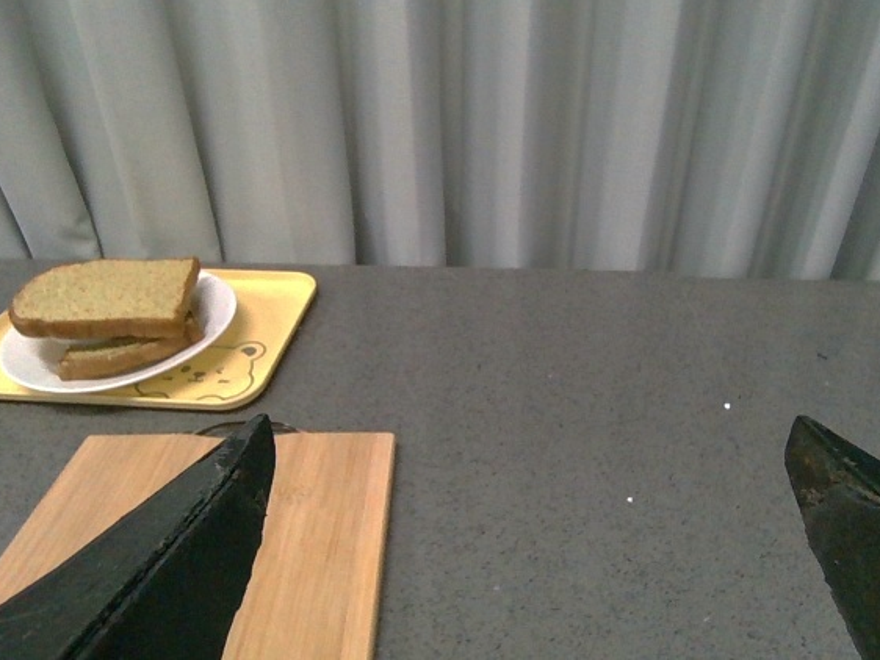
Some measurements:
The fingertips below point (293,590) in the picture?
no

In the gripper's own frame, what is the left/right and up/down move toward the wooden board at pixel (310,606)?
left 96mm / down 260mm

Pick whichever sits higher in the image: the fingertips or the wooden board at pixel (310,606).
the fingertips

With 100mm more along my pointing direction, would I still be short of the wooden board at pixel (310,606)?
yes

